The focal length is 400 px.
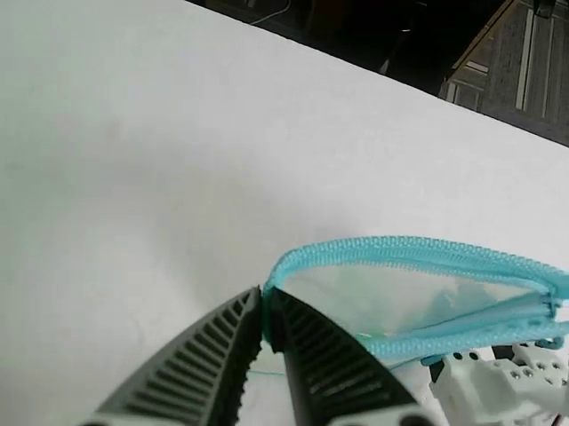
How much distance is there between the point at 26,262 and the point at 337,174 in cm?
26.7

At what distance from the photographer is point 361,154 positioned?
14.94 inches

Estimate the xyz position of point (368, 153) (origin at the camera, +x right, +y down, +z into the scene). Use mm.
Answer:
(80, -56, 381)

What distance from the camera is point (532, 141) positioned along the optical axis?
0.41 metres

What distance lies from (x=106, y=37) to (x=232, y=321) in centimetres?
36.8

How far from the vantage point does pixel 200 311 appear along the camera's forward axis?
0.32 m

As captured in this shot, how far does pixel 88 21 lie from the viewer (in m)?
0.38

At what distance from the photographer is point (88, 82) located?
1.200 ft

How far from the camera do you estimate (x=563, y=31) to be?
1483 mm

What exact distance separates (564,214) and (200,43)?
390mm

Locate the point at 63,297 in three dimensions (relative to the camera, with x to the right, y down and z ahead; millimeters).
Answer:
(-169, 65, 310)

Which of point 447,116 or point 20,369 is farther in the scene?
point 447,116

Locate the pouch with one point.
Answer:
(417, 266)

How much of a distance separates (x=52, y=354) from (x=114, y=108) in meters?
0.21

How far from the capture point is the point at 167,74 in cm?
37.8

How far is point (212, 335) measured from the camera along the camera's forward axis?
0.339ft
